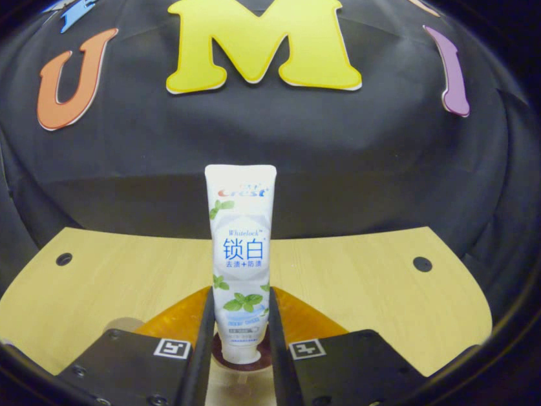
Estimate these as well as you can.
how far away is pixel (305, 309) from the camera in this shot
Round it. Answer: 11 centimeters.
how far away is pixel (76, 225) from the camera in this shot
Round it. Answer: 43 centimeters.
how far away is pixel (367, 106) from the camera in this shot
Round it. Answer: 31 centimeters.
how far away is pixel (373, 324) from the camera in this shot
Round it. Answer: 24 centimeters.
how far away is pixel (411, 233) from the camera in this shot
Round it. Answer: 46 centimeters.
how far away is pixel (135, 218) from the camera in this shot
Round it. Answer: 41 centimeters.
